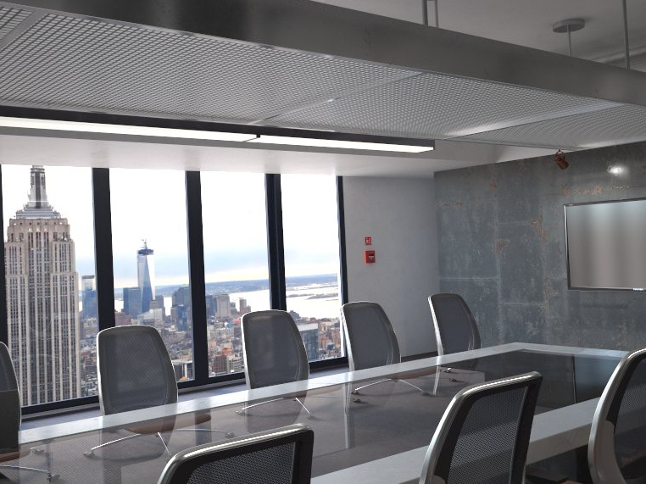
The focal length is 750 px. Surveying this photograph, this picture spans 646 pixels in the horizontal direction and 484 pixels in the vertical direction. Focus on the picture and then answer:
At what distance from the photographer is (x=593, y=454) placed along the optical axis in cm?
290

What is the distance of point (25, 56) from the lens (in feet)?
8.69

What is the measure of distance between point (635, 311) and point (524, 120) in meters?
4.14

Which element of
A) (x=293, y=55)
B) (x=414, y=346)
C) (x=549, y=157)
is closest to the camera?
(x=293, y=55)

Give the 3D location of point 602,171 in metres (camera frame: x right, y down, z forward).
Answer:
(3.00, -0.76, 8.25)

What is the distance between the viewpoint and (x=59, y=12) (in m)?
2.14

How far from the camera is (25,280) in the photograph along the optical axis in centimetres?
749

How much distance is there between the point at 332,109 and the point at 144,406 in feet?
6.62

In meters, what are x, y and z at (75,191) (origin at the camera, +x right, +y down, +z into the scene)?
(-2.63, -0.53, 7.86)

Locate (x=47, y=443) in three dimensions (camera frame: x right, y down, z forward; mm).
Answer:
(-1253, 917, 3368)

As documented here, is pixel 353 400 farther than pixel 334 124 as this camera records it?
No

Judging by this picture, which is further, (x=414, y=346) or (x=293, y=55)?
(x=414, y=346)

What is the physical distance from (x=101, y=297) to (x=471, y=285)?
4574mm

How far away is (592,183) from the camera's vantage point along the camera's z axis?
8345 mm

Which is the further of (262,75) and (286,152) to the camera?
(286,152)

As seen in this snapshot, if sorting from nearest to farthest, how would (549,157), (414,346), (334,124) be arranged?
(334,124)
(549,157)
(414,346)

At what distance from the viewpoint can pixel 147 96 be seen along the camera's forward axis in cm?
342

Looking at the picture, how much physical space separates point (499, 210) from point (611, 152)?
1.56m

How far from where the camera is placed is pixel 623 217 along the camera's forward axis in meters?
7.95

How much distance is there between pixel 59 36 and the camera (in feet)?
8.02

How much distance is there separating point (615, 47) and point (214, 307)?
5.11 meters

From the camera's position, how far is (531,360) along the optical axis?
5.24 m

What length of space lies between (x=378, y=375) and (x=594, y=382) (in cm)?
129
